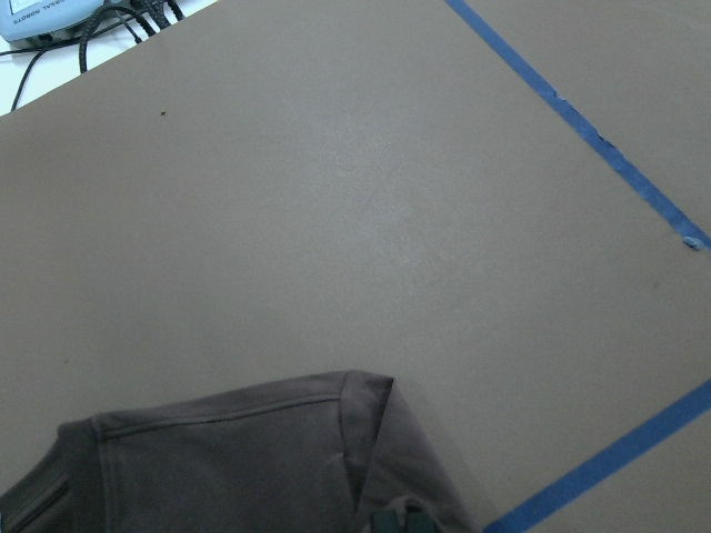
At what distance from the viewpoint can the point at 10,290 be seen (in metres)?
0.32

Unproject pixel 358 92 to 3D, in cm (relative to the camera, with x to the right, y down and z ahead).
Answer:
(0.1, -11.5, 34.2)

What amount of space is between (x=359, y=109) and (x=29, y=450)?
0.905ft

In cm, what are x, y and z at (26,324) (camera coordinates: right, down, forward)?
(-19.9, 3.6, 30.9)

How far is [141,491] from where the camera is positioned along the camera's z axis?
257 mm

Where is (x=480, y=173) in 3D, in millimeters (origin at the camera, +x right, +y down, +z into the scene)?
(73, -54, 302)

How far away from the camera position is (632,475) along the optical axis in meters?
0.23

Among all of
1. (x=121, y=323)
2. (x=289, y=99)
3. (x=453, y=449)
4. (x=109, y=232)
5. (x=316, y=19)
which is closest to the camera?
(x=453, y=449)

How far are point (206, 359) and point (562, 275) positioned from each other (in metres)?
0.20

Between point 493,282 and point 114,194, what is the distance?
248 mm

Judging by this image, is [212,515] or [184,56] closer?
[212,515]

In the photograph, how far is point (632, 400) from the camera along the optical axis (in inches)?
9.40

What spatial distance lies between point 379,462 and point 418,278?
0.319 ft

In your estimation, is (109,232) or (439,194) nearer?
(439,194)

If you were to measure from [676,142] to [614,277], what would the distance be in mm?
93

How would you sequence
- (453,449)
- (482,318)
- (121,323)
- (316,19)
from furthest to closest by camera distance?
1. (316,19)
2. (121,323)
3. (482,318)
4. (453,449)

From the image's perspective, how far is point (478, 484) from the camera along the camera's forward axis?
0.770 ft

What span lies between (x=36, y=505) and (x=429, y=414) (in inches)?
8.12

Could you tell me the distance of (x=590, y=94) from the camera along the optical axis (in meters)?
0.31

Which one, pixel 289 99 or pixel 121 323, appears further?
pixel 289 99

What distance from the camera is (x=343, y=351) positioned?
271mm

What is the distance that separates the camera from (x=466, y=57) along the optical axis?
340 mm

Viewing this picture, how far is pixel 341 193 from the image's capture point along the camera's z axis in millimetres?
311
